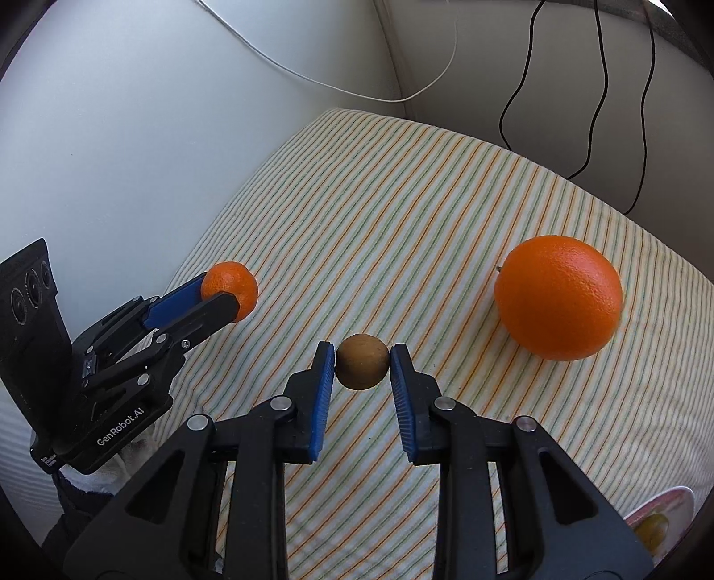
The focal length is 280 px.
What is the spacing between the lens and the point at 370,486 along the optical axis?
0.443 feet

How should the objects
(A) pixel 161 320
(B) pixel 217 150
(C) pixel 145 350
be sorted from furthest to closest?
(B) pixel 217 150, (A) pixel 161 320, (C) pixel 145 350

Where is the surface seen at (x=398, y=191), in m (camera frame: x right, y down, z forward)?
(0.032, -0.075, 0.213)

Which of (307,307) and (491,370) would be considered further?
(307,307)

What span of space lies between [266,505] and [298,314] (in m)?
0.159

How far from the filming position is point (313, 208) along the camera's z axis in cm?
23.3

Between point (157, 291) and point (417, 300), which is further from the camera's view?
point (157, 291)

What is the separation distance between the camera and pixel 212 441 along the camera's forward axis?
0.205 ft

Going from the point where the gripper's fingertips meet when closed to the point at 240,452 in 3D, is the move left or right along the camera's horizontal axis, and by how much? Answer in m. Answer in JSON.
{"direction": "left", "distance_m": 0.032}

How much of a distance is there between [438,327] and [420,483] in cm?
9.9

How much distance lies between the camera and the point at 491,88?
25.7cm

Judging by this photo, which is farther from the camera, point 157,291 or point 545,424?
point 157,291

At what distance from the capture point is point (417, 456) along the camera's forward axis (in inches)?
2.57

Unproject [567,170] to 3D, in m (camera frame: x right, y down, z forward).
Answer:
(0.289, -0.156, 0.276)

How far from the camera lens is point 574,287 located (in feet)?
0.310

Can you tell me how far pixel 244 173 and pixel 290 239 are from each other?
0.123 m

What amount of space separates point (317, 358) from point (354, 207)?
147 millimetres

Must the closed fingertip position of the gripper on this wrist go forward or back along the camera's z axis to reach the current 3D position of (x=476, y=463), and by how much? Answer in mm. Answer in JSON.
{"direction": "back", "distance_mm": 77}

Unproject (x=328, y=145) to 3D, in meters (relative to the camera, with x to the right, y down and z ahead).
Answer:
(-0.032, -0.147, 0.266)

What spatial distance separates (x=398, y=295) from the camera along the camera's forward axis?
180 mm

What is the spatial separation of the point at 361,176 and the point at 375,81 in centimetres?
23.5

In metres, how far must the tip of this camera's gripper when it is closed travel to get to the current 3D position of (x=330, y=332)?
0.059

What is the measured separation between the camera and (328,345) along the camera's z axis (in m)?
0.115

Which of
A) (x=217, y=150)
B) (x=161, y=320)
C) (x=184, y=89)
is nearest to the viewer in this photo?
(x=161, y=320)

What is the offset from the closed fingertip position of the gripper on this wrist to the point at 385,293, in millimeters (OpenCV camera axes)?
(16, -29, 54)

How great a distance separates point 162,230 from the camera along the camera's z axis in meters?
0.229

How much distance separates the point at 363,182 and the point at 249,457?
0.219m
